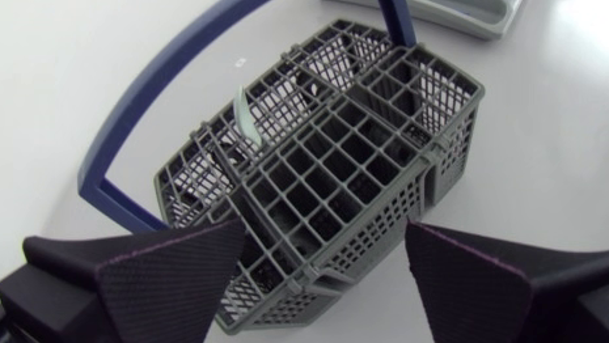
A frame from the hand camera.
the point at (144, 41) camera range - 562 mm
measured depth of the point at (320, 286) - 196 mm
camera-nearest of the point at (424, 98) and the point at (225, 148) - the point at (424, 98)
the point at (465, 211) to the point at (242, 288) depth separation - 70 mm
